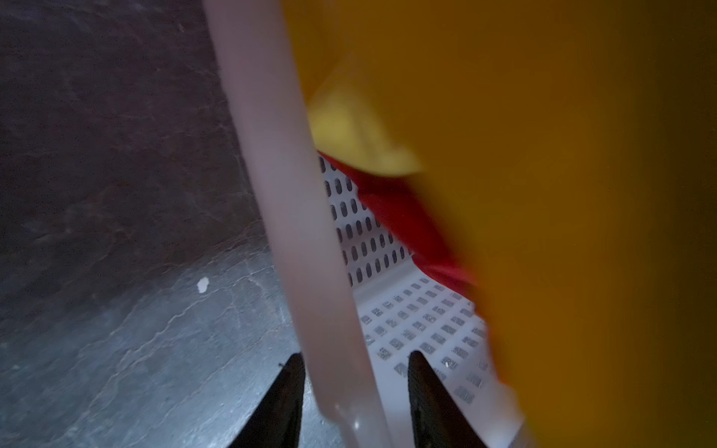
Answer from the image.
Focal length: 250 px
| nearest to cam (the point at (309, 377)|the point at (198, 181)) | point at (309, 377) |
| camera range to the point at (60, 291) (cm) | 10.6 |
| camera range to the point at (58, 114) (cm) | 10.8 |
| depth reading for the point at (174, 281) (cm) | 12.9 |
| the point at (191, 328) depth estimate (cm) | 13.2 |
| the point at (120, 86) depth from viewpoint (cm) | 12.1 |
